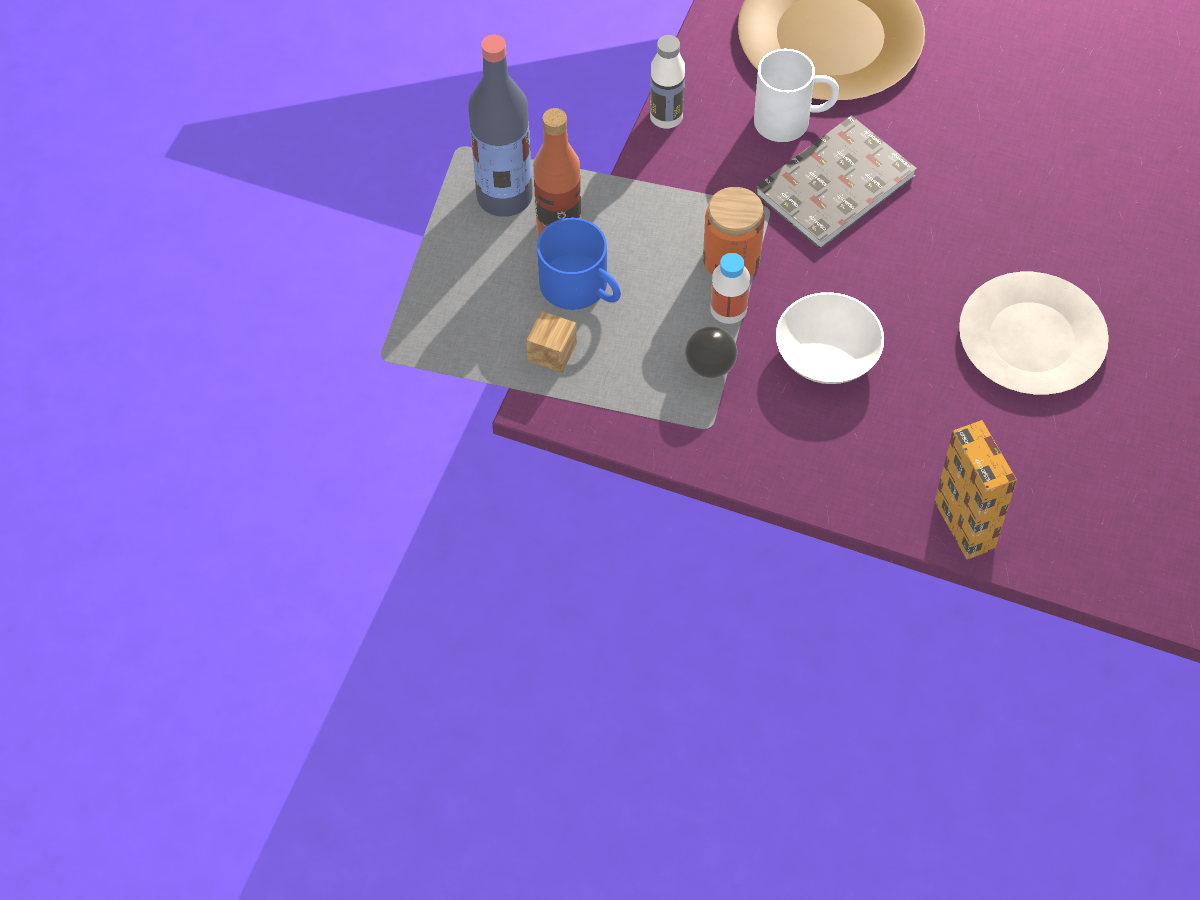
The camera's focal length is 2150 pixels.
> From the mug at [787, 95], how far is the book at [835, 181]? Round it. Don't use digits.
Thirteen centimetres.
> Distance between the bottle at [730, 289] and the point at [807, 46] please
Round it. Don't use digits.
Forty-nine centimetres.
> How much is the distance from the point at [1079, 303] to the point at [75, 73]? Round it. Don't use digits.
Two hundred twenty-one centimetres.
